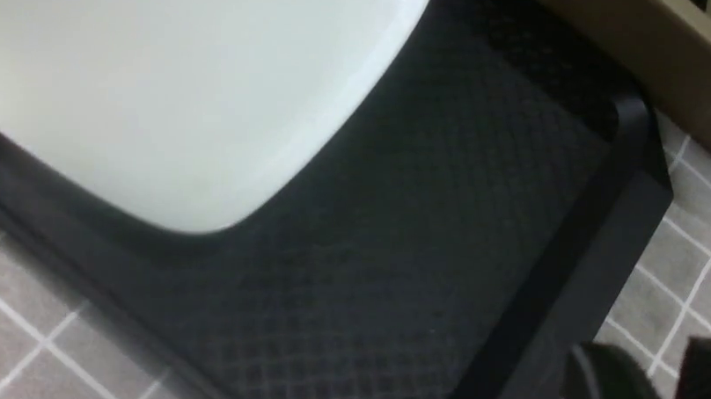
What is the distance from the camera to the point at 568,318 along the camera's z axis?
1.278 ft

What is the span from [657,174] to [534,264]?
8.6 centimetres

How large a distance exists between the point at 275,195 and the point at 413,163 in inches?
3.11

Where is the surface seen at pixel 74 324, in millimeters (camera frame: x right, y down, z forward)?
(-124, 55, 356)

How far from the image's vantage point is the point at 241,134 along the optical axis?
1.319ft

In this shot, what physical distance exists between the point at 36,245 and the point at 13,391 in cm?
6.3

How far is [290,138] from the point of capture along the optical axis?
1.316 feet

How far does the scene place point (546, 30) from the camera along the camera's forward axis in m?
0.48

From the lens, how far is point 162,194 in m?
0.37

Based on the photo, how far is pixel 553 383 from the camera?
0.37 meters

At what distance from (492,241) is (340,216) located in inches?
3.30

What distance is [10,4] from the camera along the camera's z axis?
1.304 ft

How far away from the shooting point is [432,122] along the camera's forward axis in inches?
17.46

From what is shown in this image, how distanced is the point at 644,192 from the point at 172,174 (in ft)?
0.81

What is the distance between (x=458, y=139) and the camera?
0.44 m

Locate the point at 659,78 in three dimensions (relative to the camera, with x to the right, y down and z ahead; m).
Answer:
(0.178, -0.071, 0.466)

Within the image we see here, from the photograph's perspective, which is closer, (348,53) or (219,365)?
(219,365)

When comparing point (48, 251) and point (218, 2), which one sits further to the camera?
point (218, 2)

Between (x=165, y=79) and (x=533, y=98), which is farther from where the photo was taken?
(x=533, y=98)

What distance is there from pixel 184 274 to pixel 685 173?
30.4 cm

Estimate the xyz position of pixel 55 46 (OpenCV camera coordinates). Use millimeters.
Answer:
(-148, -76, 396)
